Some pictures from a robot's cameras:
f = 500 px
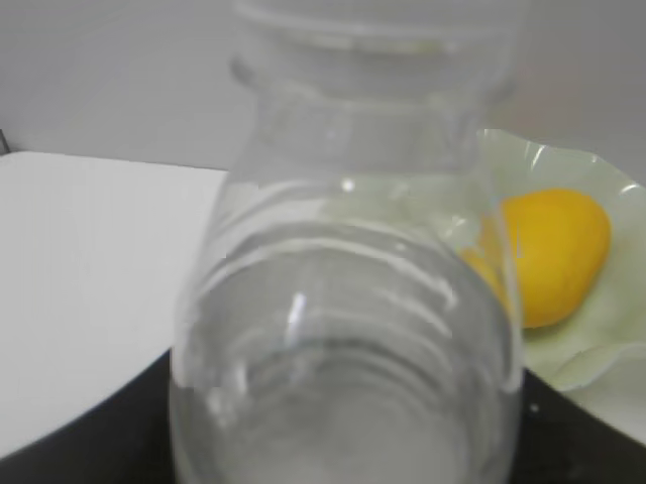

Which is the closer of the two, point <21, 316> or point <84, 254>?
point <21, 316>
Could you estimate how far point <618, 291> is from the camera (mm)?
289
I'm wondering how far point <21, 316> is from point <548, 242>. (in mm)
292
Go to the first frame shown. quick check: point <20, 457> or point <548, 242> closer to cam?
point <20, 457>
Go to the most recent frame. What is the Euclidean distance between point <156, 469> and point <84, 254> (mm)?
280
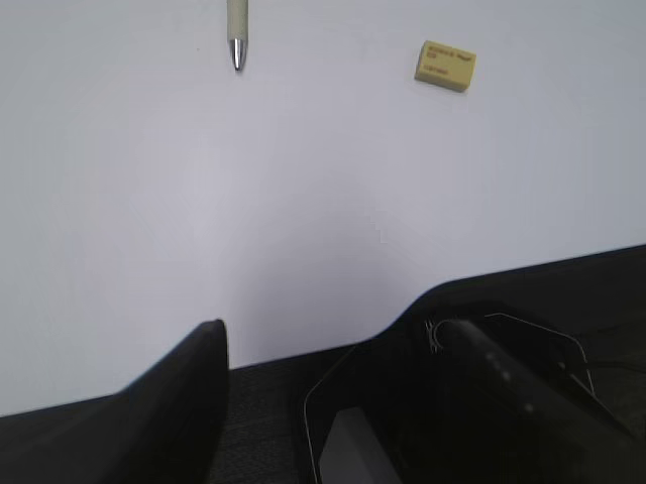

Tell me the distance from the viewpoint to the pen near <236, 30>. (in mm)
290
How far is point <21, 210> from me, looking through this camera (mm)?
273
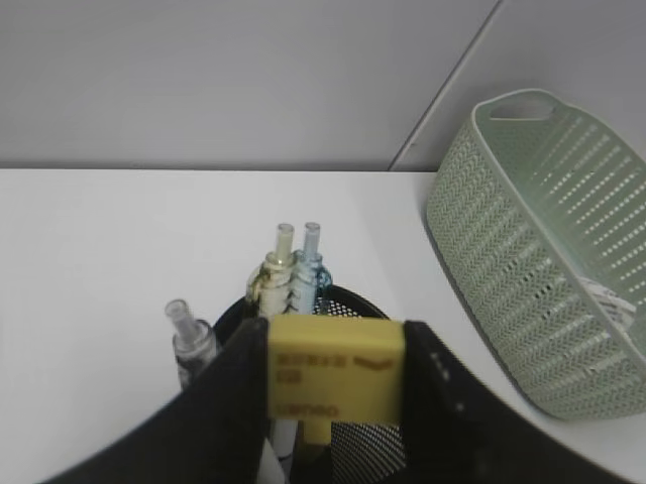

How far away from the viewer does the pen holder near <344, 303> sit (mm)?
190
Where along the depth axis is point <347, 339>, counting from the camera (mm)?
109
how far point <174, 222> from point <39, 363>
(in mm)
102
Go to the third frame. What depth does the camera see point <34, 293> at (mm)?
243
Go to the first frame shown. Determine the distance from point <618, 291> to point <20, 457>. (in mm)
306
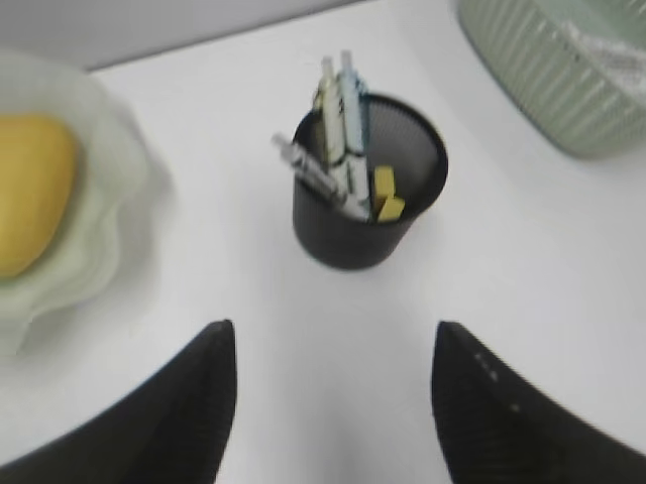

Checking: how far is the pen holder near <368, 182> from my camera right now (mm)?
327
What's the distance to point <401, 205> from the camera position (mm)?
322
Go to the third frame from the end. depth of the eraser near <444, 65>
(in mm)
298
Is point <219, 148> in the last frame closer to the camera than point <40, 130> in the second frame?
no
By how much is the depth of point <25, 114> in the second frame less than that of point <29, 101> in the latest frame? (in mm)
43
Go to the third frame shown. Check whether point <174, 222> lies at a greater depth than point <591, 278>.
no
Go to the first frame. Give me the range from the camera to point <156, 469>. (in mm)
77
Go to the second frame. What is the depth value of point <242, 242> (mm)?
282
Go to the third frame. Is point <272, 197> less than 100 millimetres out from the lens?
no
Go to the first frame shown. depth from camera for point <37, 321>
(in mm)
278
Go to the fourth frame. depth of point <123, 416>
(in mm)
77
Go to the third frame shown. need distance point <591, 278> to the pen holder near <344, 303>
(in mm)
296
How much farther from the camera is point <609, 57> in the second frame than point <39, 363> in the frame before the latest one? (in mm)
93
